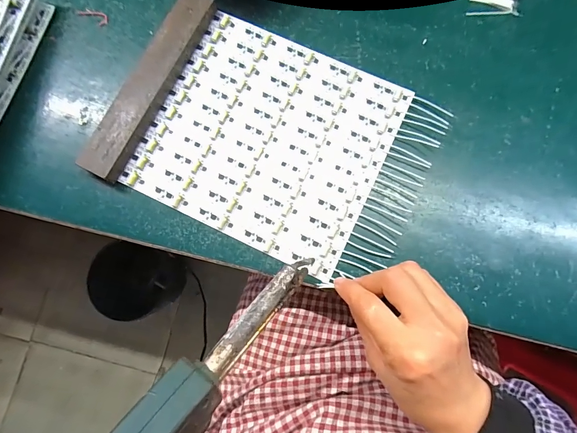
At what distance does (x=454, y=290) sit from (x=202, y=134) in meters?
0.265

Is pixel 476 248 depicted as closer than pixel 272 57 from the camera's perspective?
Yes

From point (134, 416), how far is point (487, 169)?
32.2 centimetres

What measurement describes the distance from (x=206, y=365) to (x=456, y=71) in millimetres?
333

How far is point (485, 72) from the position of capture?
0.319 m

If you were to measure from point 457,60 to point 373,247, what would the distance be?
20.2 centimetres

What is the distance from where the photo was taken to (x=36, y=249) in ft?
3.288

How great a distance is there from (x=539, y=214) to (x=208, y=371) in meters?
0.300

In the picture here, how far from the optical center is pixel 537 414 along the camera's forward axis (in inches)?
9.32

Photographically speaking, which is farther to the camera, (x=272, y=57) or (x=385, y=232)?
(x=272, y=57)

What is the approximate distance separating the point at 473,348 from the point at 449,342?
0.197 metres

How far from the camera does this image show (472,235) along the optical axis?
11.44 inches

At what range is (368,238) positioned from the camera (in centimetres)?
29.2

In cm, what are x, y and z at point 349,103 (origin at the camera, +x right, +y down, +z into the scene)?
(5.8, -10.7, 31.4)

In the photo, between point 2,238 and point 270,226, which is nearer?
point 270,226

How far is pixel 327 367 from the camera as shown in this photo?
0.322m

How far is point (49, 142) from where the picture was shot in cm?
32.0

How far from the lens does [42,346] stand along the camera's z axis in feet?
3.138

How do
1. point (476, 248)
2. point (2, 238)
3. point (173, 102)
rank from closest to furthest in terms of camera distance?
1. point (476, 248)
2. point (173, 102)
3. point (2, 238)

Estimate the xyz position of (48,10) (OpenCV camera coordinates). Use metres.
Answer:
(-0.241, -0.207, 0.335)

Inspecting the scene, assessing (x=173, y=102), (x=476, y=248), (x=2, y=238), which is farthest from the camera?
(x=2, y=238)

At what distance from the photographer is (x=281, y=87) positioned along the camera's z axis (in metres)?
0.320

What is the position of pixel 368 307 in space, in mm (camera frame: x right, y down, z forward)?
(55, 63, 229)
